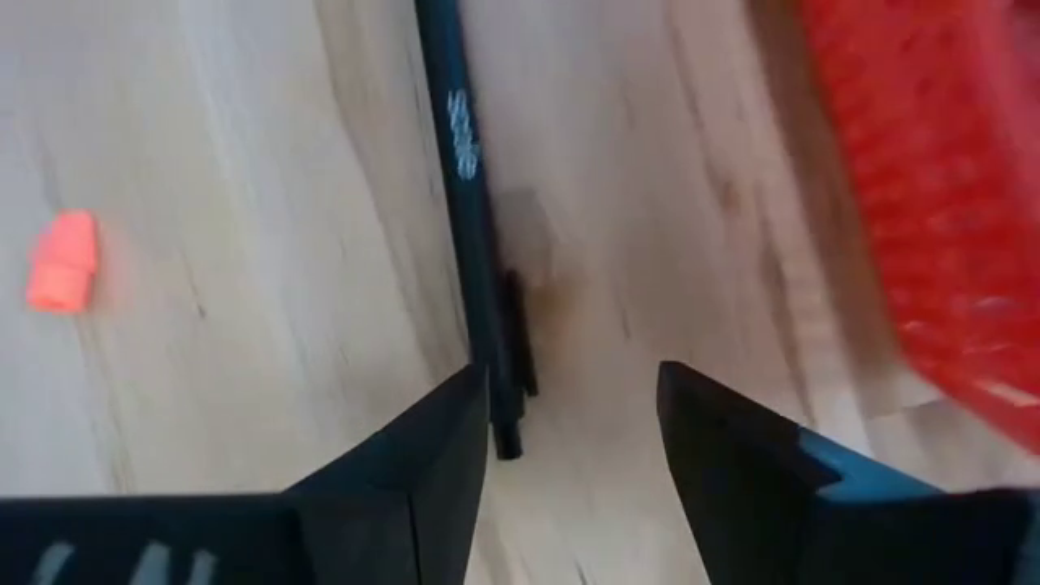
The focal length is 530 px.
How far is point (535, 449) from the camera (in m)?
0.122
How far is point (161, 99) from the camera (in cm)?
12.8
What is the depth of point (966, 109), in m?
0.077
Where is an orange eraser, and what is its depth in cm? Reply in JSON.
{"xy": [64, 262], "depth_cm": 13.0}
